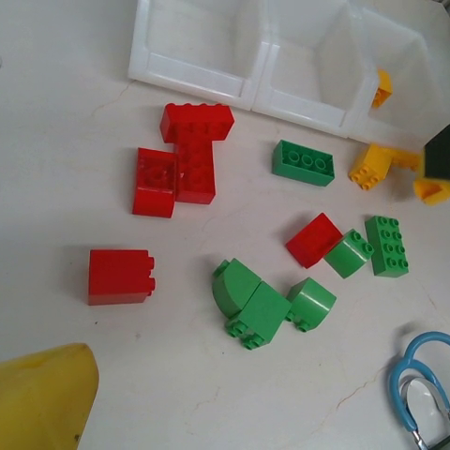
From this camera angle, which side of the red block at (x=119, y=272) should you search to find the blue stethoscope: left or right?
Answer:
Right.
Sorting detections by x ascending, would the blue stethoscope come before or after an object sitting exactly at the image centre?
Answer:
After.
Should the gripper head left in the camera's view if it wants to get sideways closer to the red lego at (x=157, y=166)?
Answer:
Yes.
Should someone behind the camera, looking the same way, grab the red block at (x=119, y=272) with their right or left hand if they want to reach across their body?
Answer:
Right.
Rotate this image 180 degrees: would the red lego at (x=157, y=166) then appear higher than the blue stethoscope?
Answer:
No.
Viewed upside down, would the blue stethoscope look higher in the photo than the red lego at (x=157, y=166)?
Answer:
Yes.
